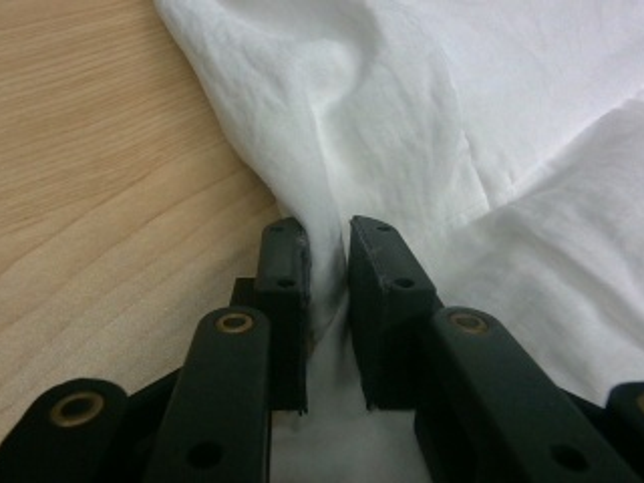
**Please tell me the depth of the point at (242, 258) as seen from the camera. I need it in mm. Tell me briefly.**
The point at (242, 258) sits about 118 mm away.

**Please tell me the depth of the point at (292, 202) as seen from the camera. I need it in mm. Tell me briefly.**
The point at (292, 202) sits about 105 mm away.

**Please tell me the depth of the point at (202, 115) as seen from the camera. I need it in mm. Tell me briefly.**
The point at (202, 115) sits about 134 mm away.

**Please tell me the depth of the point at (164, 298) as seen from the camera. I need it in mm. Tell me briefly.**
The point at (164, 298) sits about 109 mm away.

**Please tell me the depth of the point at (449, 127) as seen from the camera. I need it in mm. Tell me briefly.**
The point at (449, 127) sits about 137 mm away.

